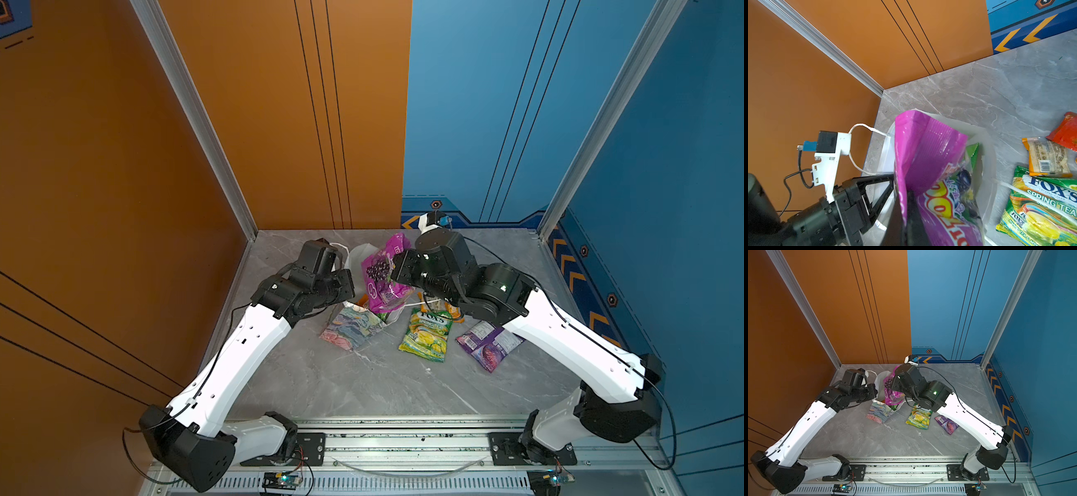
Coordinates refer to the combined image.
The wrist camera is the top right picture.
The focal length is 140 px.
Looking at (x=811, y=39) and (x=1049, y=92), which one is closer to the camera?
(x=1049, y=92)

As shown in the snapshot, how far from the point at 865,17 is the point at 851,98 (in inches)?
14.26

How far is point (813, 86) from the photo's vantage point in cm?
56.7

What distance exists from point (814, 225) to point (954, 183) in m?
0.172

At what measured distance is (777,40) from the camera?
47.7 centimetres

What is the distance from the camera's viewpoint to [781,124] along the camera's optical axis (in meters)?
0.473

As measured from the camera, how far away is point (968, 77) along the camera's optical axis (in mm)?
556

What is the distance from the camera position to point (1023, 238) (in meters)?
0.307

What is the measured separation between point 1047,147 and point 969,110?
21.7 cm

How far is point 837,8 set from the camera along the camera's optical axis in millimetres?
474

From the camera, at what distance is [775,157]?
456 mm

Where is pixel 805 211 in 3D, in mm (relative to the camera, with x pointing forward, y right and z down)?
(173, -138, 107)

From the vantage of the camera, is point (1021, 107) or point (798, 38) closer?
point (1021, 107)

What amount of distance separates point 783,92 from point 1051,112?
2.788 feet

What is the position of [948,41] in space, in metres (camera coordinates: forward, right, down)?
(0.538, 0.137, -0.296)

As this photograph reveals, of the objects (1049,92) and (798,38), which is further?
(798,38)

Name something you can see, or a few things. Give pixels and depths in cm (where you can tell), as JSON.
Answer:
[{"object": "red packet", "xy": [1075, 131]}, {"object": "orange packet", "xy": [1046, 157], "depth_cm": 33.3}]

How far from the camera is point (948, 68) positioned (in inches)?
25.61
